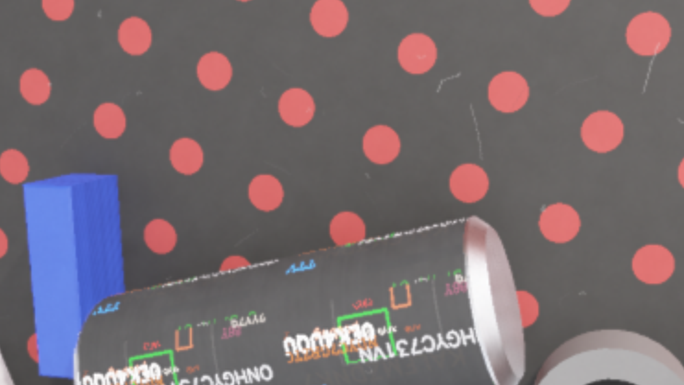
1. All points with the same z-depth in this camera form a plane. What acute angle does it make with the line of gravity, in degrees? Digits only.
71
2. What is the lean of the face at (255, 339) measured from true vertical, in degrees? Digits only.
71
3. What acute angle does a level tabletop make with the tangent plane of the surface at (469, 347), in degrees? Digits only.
9
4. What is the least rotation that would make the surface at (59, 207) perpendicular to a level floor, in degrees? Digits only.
88
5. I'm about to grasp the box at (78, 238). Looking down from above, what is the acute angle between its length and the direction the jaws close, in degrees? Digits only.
90
